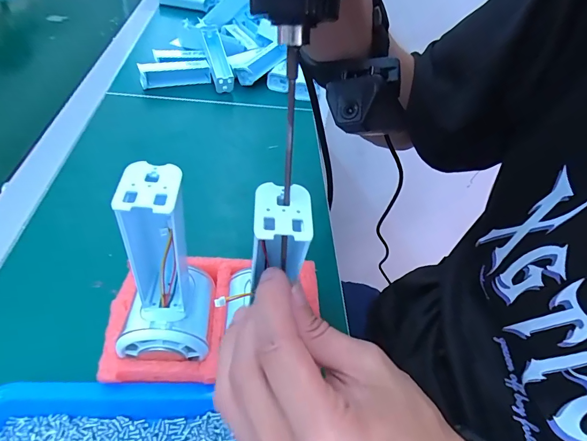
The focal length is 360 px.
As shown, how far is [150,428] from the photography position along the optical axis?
23.7 centimetres

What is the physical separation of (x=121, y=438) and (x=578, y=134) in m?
0.335

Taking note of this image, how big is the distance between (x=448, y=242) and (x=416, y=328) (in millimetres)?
474

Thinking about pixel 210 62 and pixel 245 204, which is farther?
pixel 210 62

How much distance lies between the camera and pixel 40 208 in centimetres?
36.2

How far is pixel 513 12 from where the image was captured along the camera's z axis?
0.758ft

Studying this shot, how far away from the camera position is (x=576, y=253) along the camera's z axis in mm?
210

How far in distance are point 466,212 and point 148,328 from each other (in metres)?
0.711

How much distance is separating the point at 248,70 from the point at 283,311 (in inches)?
19.53

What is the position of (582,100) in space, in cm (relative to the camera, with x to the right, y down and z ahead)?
(16.7, -7.0, 21.0)

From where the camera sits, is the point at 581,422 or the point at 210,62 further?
the point at 210,62

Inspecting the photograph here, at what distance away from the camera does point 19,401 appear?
0.731ft

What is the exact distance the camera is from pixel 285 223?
0.159 m

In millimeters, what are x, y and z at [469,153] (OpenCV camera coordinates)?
(149, -57, 307)

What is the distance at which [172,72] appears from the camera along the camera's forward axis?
550 mm

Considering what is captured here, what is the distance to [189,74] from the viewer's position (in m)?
0.569

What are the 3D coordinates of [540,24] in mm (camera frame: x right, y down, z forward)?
(149, -118, 218)

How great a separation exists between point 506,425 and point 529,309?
0.088 meters

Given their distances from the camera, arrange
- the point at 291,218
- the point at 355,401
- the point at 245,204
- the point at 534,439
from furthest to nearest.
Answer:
the point at 245,204
the point at 534,439
the point at 291,218
the point at 355,401

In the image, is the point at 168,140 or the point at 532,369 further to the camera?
the point at 168,140

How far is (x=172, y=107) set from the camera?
52.1cm

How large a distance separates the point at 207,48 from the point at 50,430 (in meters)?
0.550

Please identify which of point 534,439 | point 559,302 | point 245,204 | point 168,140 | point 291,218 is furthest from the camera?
point 168,140
